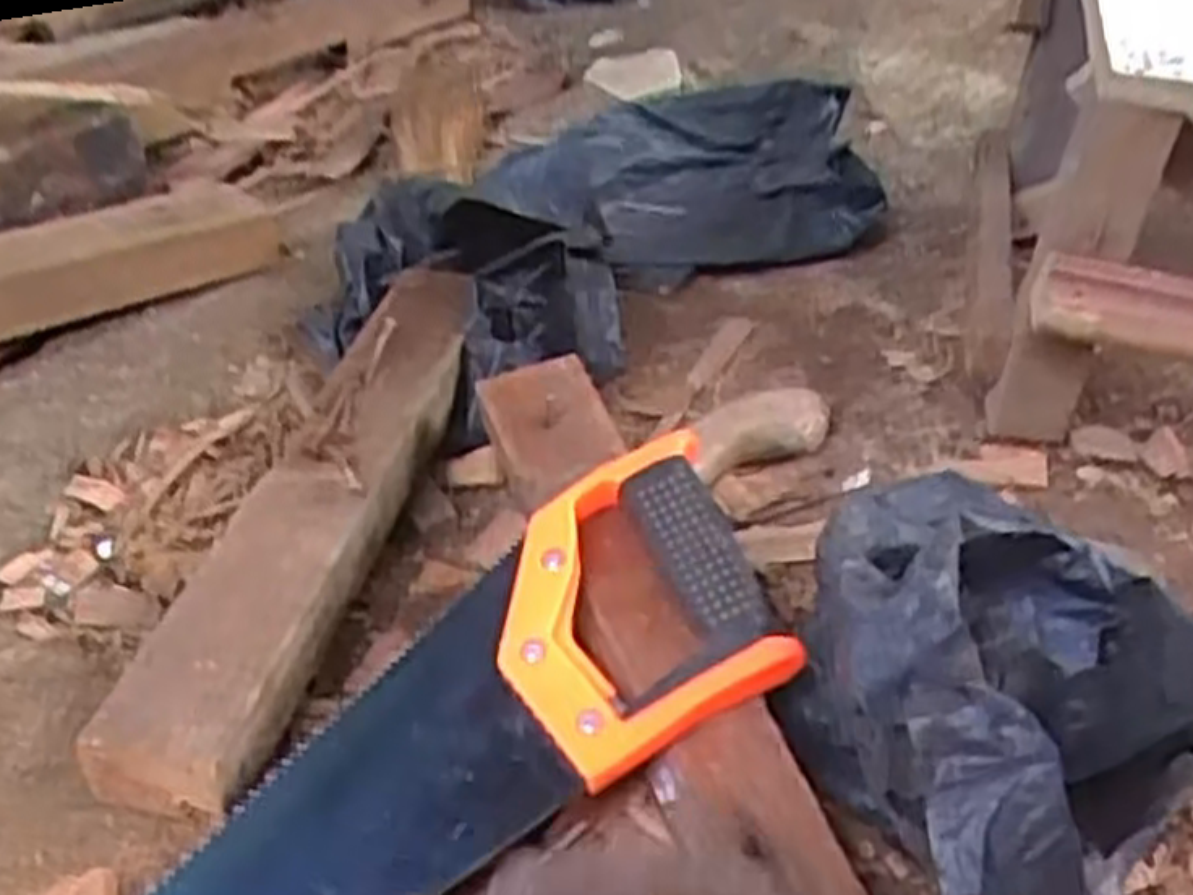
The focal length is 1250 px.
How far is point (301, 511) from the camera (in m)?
0.584
